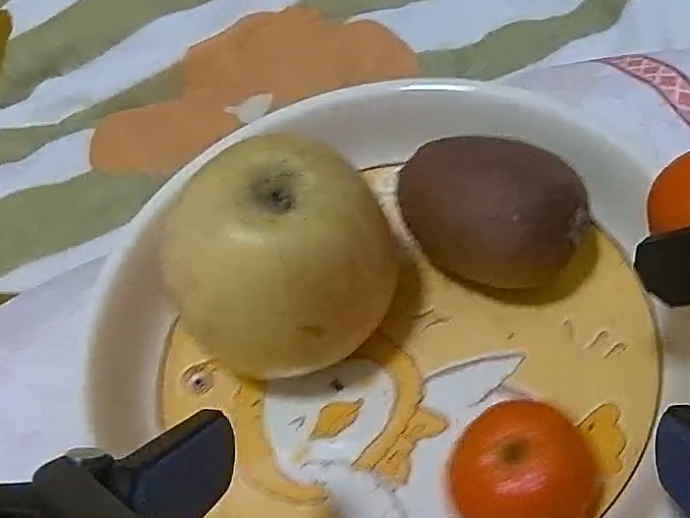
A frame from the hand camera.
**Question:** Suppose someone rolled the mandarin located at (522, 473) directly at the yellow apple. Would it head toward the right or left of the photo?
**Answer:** Left

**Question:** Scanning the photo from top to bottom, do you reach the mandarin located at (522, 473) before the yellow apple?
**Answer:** No

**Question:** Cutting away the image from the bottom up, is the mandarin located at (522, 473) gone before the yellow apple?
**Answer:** Yes

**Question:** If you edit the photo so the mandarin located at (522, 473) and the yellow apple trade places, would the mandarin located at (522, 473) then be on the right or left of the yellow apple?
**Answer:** Left

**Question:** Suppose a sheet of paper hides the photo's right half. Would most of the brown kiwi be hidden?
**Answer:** Yes

